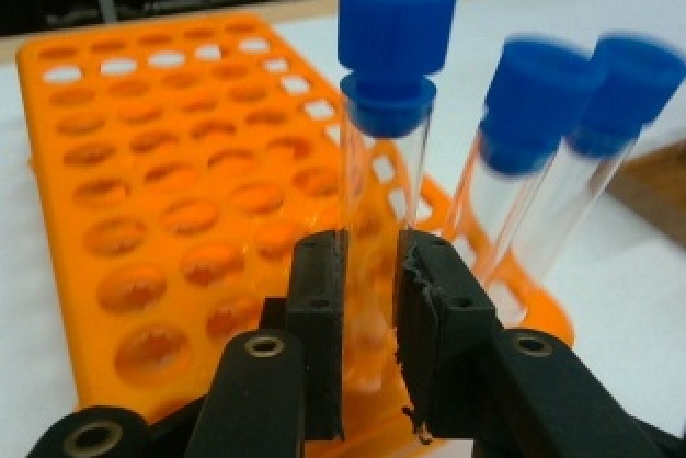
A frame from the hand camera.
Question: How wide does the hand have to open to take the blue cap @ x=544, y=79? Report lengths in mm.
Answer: It measures about 15 mm.

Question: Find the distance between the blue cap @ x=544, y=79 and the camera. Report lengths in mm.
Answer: About 71 mm.

